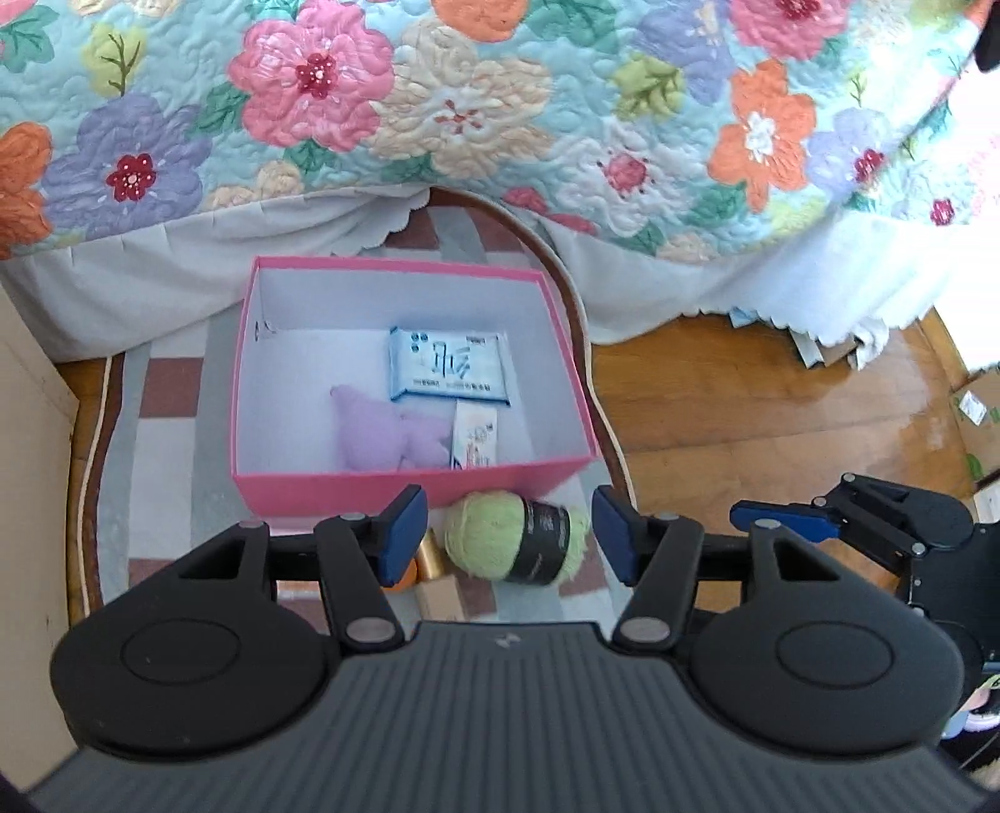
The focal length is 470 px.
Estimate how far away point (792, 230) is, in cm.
43.6
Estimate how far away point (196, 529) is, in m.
0.329
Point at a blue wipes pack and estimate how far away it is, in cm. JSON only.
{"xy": [448, 367], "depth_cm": 48.1}
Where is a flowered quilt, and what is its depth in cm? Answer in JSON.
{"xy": [501, 114], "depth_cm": 33.7}
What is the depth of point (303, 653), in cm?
5.3
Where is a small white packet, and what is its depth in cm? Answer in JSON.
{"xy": [474, 440], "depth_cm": 44.5}
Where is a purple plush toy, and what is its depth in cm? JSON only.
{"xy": [380, 434], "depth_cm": 40.9}
